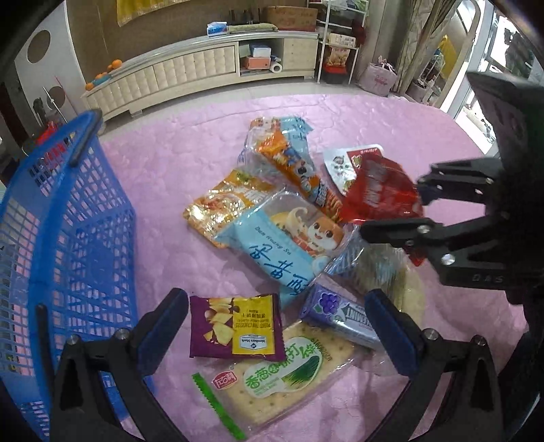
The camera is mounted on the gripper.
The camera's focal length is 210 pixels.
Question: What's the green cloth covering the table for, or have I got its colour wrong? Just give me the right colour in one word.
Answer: Pink

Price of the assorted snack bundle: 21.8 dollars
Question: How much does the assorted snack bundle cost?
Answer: The assorted snack bundle costs 21.8 dollars.

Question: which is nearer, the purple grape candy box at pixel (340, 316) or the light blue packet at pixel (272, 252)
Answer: purple grape candy box

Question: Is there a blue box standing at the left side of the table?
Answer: Yes, there is.

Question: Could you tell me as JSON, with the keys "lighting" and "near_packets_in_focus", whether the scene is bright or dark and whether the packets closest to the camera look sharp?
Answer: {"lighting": "bright", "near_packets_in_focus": true}

